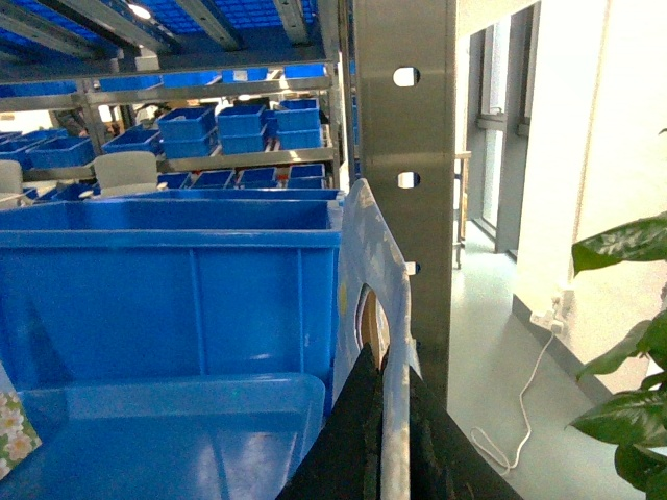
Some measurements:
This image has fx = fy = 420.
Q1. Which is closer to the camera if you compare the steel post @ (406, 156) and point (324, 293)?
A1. Of the steel post @ (406, 156) and point (324, 293), the camera is closer to the steel post @ (406, 156).

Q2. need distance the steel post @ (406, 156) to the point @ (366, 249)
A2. distance from the steel post @ (406, 156) to the point @ (366, 249) is roughly 12.3 cm

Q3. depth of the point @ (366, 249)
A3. The z-distance from the camera to the point @ (366, 249) is 11.7 cm.

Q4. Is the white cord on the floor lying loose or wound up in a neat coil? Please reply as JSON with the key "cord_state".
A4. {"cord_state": "loose"}

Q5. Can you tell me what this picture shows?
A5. It shows a black gripper with a thin, pale object in front of a metal rack of blue plastic bins, with a pale floor, a white wall and some green leaves to the right.

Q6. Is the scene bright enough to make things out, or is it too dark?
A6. It is bright enough to make things out clearly.

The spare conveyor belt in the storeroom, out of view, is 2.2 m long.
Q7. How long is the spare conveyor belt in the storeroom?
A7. The spare conveyor belt is 2.2 m long.

